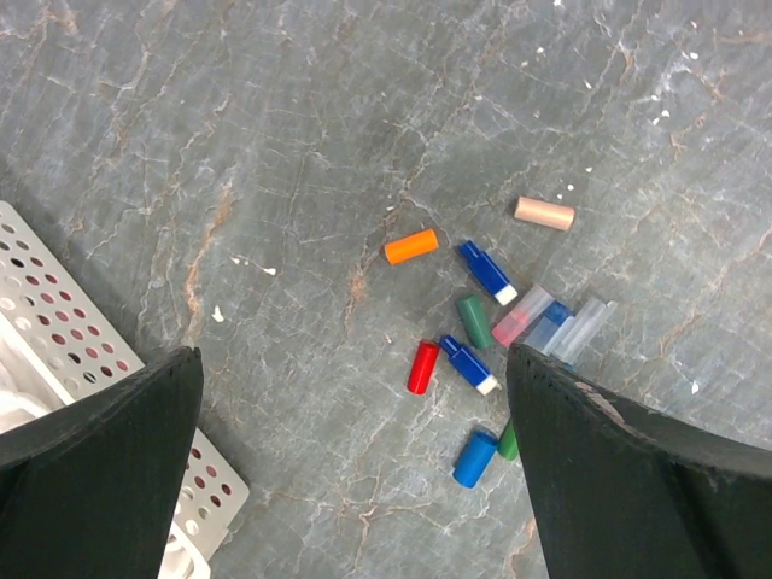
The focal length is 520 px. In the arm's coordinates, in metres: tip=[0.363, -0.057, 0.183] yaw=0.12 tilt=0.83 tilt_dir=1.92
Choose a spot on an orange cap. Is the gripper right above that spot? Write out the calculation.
Orange cap: at (416, 244)
Where the gripper would land: (422, 298)
Gap right in the image ≈ -0.002 m
Gap up in the image ≈ 0.032 m
Image right, in the arm's axes = (cos(yaw), sin(yaw)) = (cos(0.12), sin(0.12)) = (0.993, 0.120)
Image up, in the arm's axes = (-sin(yaw), cos(yaw)) = (-0.120, 0.993)
Move = gap right × image right + gap up × image up = -0.002 × (0.993, 0.120) + 0.032 × (-0.120, 0.993) = (-0.006, 0.032) m
Target = tip + move = (0.363, -0.057) + (-0.006, 0.032) = (0.357, -0.025) m
Distance to move = √((-0.006)² + 0.032²) = 0.033 m
Lined up (within 0.02 m)? 0.033 ≥ 0.02, so no
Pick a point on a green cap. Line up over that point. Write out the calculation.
Green cap: at (469, 306)
Where the gripper would land: (422, 298)
Gap right in the image ≈ 0.028 m
Gap up in the image ≈ -0.003 m
Image right, in the arm's axes = (cos(yaw), sin(yaw)) = (cos(0.12), sin(0.12)) = (0.993, 0.120)
Image up, in the arm's axes = (-sin(yaw), cos(yaw)) = (-0.120, 0.993)
Move = gap right × image right + gap up × image up = 0.028 × (0.993, 0.120) + (-0.003) × (-0.120, 0.993) = (0.028, 0.000) m
Target = tip + move = (0.363, -0.057) + (0.028, 0.000) = (0.391, -0.057) m
Distance to move = √(0.028² + 0.000²) = 0.028 m
Lined up before the move (within 0.02 m)? 0.028 ≥ 0.02, so no
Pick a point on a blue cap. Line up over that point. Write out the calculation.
Blue cap: at (469, 467)
Where the gripper would land: (422, 298)
Gap right in the image ≈ 0.029 m
Gap up in the image ≈ -0.098 m
Image right, in the arm's axes = (cos(yaw), sin(yaw)) = (cos(0.12), sin(0.12)) = (0.993, 0.120)
Image up, in the arm's axes = (-sin(yaw), cos(yaw)) = (-0.120, 0.993)
Move = gap right × image right + gap up × image up = 0.029 × (0.993, 0.120) + (-0.098) × (-0.120, 0.993) = (0.041, -0.094) m
Target = tip + move = (0.363, -0.057) + (0.041, -0.094) = (0.404, -0.151) m
Distance to move = √(0.041² + (-0.094)²) = 0.103 m
Lined up before the move (within 0.02 m)? 0.103 ≥ 0.02, so no
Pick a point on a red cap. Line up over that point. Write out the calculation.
Red cap: at (427, 355)
Where the gripper would land: (422, 298)
Gap right in the image ≈ 0.004 m
Gap up in the image ≈ -0.033 m
Image right, in the arm's axes = (cos(yaw), sin(yaw)) = (cos(0.12), sin(0.12)) = (0.993, 0.120)
Image up, in the arm's axes = (-sin(yaw), cos(yaw)) = (-0.120, 0.993)
Move = gap right × image right + gap up × image up = 0.004 × (0.993, 0.120) + (-0.033) × (-0.120, 0.993) = (0.008, -0.032) m
Target = tip + move = (0.363, -0.057) + (0.008, -0.032) = (0.371, -0.089) m
Distance to move = √(0.008² + (-0.032)²) = 0.033 m
Lined up before the move (within 0.02 m)? 0.033 ≥ 0.02, so no
